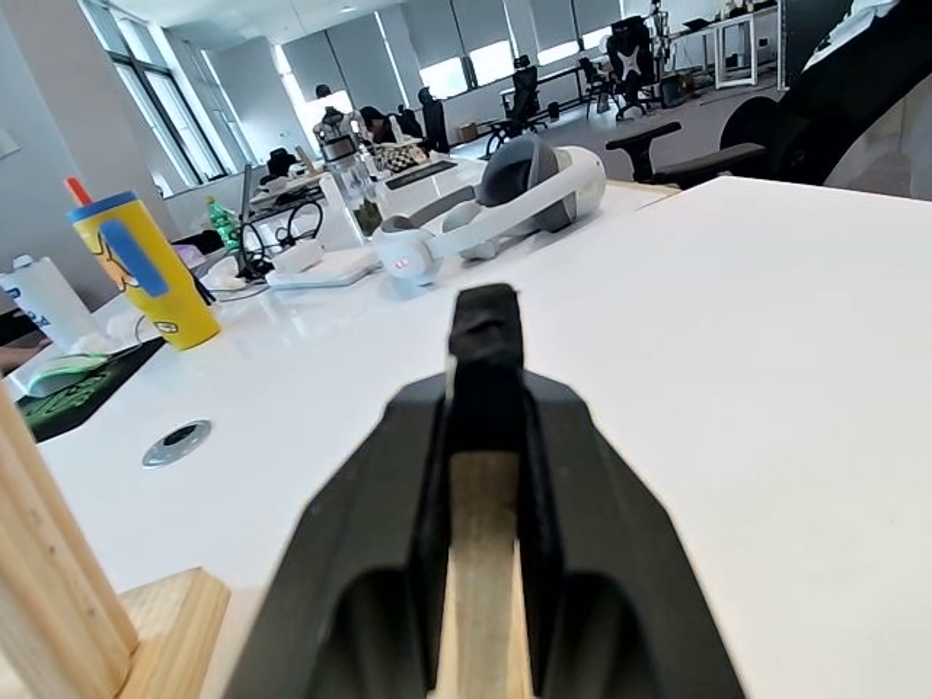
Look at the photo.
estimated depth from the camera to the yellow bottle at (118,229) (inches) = 22
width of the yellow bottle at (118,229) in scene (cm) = 9
